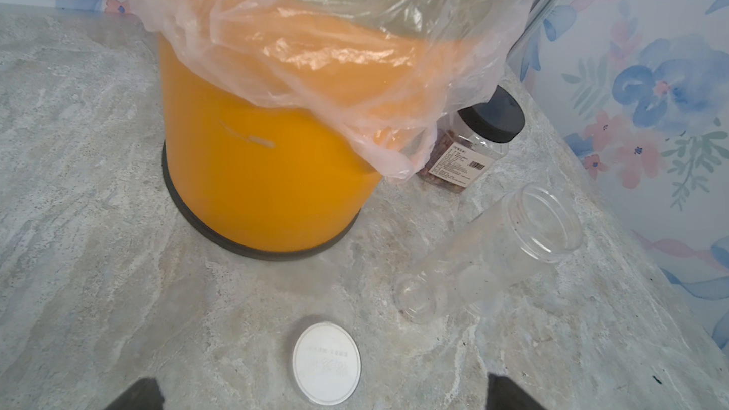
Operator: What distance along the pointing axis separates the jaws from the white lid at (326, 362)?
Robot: Around 5.4 in to go.
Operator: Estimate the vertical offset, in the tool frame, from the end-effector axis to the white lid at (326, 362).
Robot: It's 6.4 in down.
